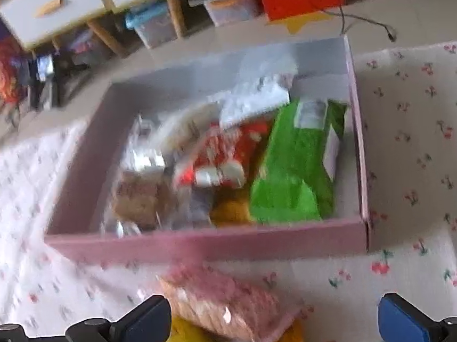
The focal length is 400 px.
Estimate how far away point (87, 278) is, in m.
0.299
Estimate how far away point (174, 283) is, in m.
0.235
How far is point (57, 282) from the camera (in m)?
0.307
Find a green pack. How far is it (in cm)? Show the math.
Position in the image: (293, 185)
Edge pixels: (264, 157), (335, 166)
Size in the image = sqrt((335 - 264)^2 + (166 - 157)^2) = 72 px
Actual size ≈ 4.8 cm
Depth = focal length * actual size / size in the image = 400 * 4.8 / 72 = 26.7 cm
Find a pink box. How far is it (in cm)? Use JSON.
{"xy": [326, 72], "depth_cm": 35.3}
